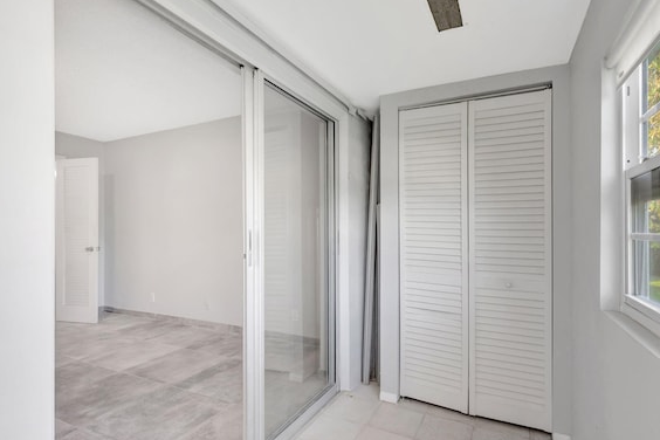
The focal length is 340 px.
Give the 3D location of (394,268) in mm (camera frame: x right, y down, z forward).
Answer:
(496, 368, 2561)

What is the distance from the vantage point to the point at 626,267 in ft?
4.15

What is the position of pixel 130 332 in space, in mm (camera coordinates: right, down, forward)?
(-2265, 1290, 3962)

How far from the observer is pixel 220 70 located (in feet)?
8.62

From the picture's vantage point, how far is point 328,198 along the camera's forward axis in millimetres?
2674

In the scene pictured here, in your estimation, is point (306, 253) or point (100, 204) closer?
point (306, 253)

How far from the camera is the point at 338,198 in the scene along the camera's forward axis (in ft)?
8.96

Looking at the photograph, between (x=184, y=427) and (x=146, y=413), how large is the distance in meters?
0.35

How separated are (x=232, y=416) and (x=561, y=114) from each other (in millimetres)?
2881

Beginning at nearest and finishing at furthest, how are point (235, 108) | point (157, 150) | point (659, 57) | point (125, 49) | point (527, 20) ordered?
point (659, 57), point (527, 20), point (125, 49), point (235, 108), point (157, 150)

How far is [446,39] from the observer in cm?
184

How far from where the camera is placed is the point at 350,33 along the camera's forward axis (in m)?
1.81

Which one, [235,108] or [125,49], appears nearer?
[125,49]

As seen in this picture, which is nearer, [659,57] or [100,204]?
[659,57]

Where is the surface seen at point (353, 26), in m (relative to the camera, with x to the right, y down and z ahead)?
(0.13, -0.98, 1.74)

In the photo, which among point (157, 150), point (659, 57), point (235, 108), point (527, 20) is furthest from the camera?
point (157, 150)

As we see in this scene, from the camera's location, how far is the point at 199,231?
4.16m

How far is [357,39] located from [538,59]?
112cm

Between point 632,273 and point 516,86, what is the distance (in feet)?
4.67

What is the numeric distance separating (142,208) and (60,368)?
2062mm

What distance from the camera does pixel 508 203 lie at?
2.21m

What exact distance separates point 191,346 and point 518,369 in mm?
3046

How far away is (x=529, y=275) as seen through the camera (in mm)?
2151
